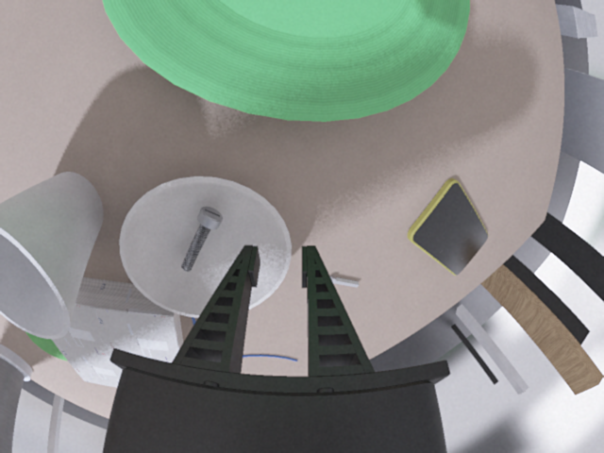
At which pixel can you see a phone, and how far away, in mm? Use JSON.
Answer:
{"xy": [449, 228], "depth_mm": 226}

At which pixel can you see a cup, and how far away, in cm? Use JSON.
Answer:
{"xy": [52, 247], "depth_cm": 6.5}

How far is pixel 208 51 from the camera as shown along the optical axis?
93mm

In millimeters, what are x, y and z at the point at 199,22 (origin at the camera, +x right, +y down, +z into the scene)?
(-51, -102, 85)

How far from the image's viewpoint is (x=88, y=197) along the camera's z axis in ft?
0.352

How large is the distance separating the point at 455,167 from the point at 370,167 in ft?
0.323

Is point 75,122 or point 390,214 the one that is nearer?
point 75,122

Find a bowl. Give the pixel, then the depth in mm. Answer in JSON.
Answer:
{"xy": [173, 231], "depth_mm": 148}

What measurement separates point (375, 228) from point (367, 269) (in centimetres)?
4.7

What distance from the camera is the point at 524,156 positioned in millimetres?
224

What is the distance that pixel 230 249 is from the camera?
0.169 meters

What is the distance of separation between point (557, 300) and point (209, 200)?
236.8cm

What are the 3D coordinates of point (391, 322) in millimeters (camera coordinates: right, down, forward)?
(125, 134, 310)

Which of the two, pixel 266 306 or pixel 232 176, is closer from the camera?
pixel 232 176

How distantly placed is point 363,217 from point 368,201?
0.047 feet

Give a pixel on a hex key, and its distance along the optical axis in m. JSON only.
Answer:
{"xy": [343, 281], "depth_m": 0.220}

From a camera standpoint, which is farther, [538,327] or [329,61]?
[538,327]

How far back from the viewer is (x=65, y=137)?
0.094 m

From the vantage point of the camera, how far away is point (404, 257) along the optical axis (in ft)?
0.782

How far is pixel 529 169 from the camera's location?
0.244 m

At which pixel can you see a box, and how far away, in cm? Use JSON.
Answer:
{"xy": [116, 326], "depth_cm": 14.2}

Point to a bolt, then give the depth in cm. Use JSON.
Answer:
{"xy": [208, 223], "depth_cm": 13.7}

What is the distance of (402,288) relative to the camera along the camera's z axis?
0.270m
